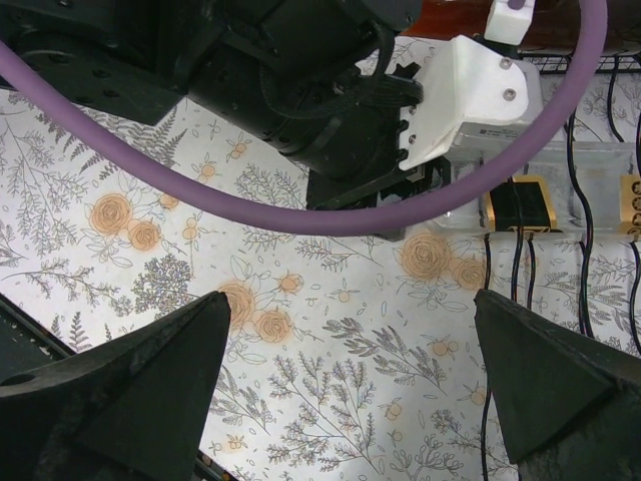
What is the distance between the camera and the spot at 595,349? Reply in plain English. In camera coordinates, the spot at 595,349 has a depth of 8.6cm.
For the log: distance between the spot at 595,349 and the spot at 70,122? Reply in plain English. The actual distance between the spot at 595,349 and the spot at 70,122 is close to 14.7cm.
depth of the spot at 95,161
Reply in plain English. In camera coordinates, the spot at 95,161 has a depth of 43.2cm.
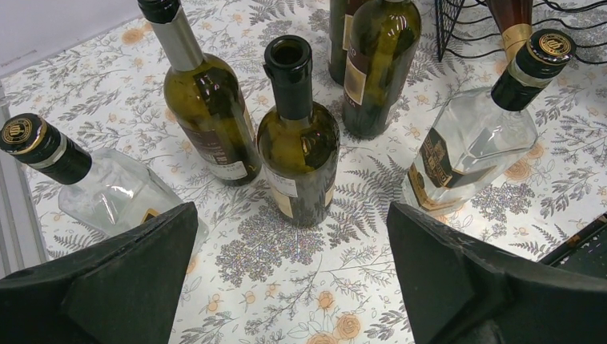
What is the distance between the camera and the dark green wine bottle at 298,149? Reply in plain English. In camera coordinates, the dark green wine bottle at 298,149 has a depth of 28.1cm.
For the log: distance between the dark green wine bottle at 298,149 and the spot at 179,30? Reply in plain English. The actual distance between the dark green wine bottle at 298,149 and the spot at 179,30 is close to 13.0cm.
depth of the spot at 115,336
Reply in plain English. In camera coordinates, the spot at 115,336 has a depth of 8.3cm.
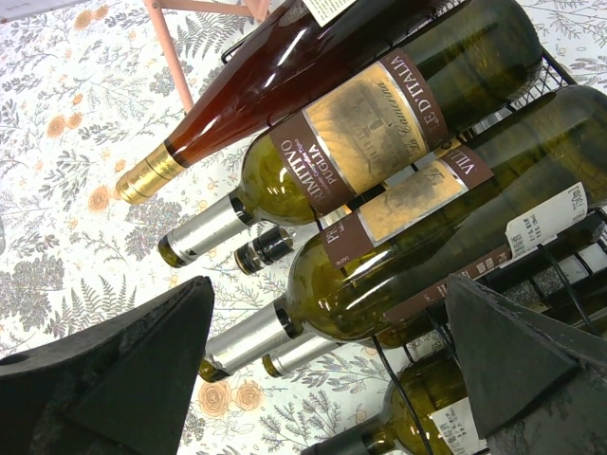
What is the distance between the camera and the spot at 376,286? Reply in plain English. In camera coordinates, the spot at 376,286 has a depth of 23.1cm.
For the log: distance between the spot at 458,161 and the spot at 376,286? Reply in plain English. The actual distance between the spot at 458,161 and the spot at 376,286 is close to 8.4cm.
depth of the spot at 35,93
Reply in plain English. In camera coordinates, the spot at 35,93 has a depth of 72.5cm.
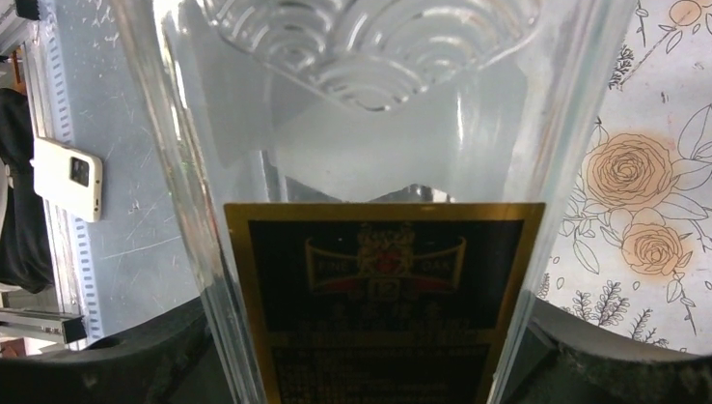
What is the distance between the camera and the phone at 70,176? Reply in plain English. In camera coordinates, the phone at 70,176 has a depth of 52.7cm.
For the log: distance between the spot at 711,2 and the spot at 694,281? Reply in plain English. The actual distance between the spot at 711,2 and the spot at 694,281 is close to 13.2cm.
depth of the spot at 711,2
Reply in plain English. In camera coordinates, the spot at 711,2 has a depth of 18.9cm.
